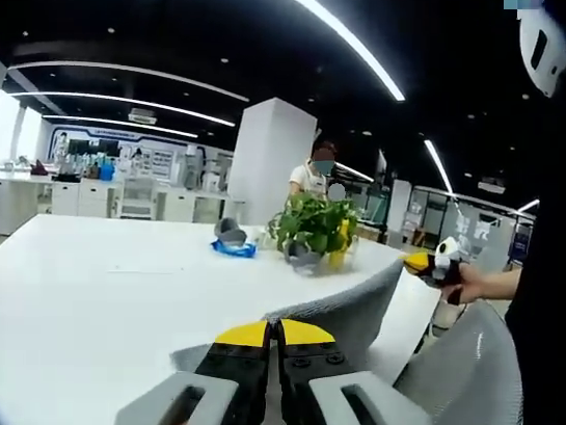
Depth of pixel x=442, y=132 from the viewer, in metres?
Estimated at 2.971 m.

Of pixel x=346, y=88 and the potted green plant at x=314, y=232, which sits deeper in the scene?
I think pixel x=346, y=88.

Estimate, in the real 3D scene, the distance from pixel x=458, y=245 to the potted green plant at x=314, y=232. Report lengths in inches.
22.0 in

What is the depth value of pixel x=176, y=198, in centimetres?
That's 262.6 cm.

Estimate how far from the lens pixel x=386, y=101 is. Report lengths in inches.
I'd estimate 112.0 in.

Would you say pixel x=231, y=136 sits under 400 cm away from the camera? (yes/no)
No

